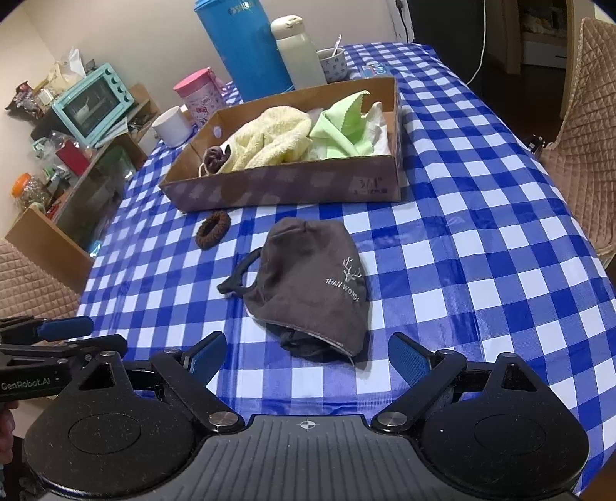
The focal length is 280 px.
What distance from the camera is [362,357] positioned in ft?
0.758

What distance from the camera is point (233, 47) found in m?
0.428

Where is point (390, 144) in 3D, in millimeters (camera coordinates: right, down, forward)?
(109, -160, 344)

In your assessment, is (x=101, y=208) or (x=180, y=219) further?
(x=101, y=208)

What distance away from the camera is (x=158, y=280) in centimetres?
36.8

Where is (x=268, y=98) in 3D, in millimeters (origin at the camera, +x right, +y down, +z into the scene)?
(-68, -296, 441)

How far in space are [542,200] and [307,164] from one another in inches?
10.90

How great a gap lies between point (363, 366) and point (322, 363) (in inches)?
1.44

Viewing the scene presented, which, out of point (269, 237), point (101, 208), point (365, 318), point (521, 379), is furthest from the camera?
point (101, 208)

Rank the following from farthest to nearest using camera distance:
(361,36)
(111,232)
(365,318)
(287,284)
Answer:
(361,36), (111,232), (287,284), (365,318)

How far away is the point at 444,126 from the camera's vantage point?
355 millimetres

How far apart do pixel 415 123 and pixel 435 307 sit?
11.46 inches

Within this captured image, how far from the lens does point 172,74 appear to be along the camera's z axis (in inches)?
41.70

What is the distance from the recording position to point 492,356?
192 mm

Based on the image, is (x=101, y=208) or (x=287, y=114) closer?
(x=287, y=114)

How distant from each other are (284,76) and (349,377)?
1.876ft

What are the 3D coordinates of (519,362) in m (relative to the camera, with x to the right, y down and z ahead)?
(0.068, 0.031, 0.070)

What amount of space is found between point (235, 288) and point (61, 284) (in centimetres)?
98.0

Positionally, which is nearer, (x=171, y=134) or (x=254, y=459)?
(x=254, y=459)

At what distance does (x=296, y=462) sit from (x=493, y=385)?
0.057m

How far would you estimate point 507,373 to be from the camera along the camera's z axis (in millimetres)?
71

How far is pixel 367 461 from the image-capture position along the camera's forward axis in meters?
0.044

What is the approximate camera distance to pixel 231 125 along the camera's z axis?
19.87 inches
